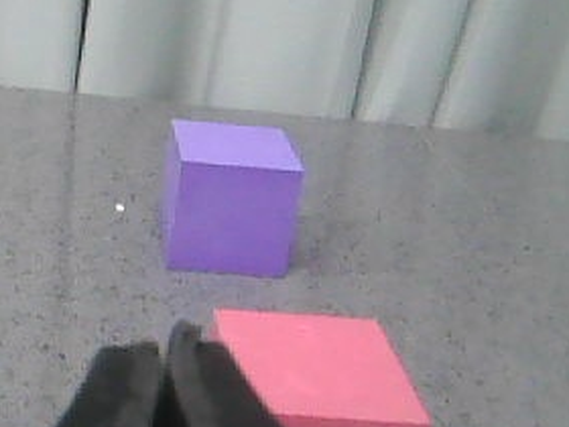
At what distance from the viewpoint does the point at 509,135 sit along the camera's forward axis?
79.5 centimetres

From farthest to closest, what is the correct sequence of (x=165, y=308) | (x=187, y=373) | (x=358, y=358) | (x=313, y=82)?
1. (x=313, y=82)
2. (x=165, y=308)
3. (x=358, y=358)
4. (x=187, y=373)

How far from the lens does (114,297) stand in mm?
464

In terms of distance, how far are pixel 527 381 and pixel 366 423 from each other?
0.18 metres

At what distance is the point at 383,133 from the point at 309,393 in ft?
1.50

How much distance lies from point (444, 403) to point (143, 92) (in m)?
0.39

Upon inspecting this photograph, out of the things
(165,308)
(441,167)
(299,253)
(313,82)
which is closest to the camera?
(165,308)

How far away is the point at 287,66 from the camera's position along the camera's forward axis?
0.74 meters

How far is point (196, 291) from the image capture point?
48.2cm

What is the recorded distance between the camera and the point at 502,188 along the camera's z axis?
68.5 cm

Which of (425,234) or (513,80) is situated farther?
(513,80)

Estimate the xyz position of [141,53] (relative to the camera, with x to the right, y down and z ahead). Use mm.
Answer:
(-105, -117, 723)

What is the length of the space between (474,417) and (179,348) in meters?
0.33

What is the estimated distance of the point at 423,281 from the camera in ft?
1.76

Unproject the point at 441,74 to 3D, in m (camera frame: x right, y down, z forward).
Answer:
(0.118, -0.106, 0.775)

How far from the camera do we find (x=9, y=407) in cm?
37.5

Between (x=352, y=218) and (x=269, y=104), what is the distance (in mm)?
186

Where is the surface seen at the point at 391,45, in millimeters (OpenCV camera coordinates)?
(79, -126, 758)

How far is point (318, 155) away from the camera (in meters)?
0.69

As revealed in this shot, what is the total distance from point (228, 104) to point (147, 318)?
12.88 inches

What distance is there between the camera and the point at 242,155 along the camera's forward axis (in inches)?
19.32

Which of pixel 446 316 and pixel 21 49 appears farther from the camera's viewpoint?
pixel 21 49

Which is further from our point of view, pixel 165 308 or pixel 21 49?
pixel 21 49
